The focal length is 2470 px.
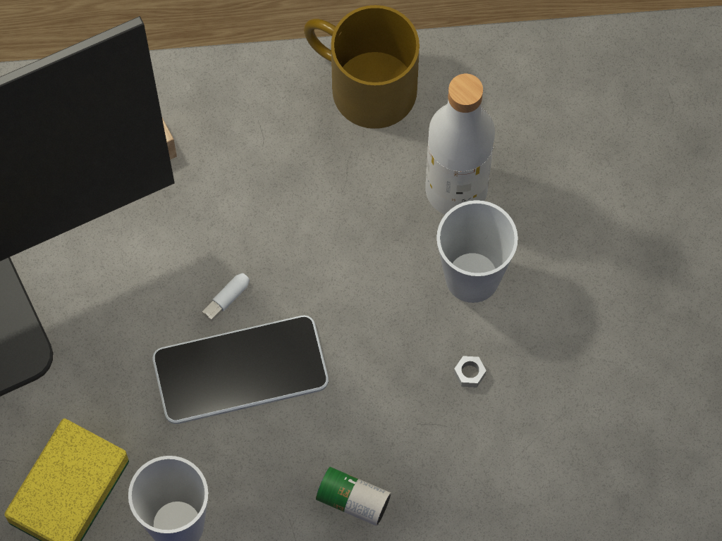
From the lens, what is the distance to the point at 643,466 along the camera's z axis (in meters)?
2.28

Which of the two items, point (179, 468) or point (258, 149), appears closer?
point (179, 468)

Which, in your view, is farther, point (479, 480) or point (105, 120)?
point (479, 480)

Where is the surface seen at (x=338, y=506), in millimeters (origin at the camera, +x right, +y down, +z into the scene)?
(-21, 215, 2241)

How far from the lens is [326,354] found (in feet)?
7.59

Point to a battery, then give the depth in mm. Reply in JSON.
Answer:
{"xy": [353, 496], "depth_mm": 2233}

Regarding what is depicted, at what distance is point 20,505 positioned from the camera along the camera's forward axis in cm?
223.2

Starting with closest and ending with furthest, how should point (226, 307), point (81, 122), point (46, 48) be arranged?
1. point (81, 122)
2. point (226, 307)
3. point (46, 48)

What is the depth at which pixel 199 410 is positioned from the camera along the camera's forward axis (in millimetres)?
2286

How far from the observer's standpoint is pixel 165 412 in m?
2.29

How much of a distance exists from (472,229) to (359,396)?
0.615ft

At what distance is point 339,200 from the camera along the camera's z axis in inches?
93.17

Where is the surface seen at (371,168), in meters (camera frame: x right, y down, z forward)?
(0.010, -0.099, 2.378)

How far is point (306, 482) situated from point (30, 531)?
0.26 m

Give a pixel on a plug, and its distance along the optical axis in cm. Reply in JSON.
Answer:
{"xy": [226, 296], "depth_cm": 231.8}

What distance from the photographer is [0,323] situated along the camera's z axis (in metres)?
2.31

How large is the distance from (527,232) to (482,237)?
63mm

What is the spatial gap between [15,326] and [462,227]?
1.409ft

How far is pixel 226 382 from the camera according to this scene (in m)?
2.30
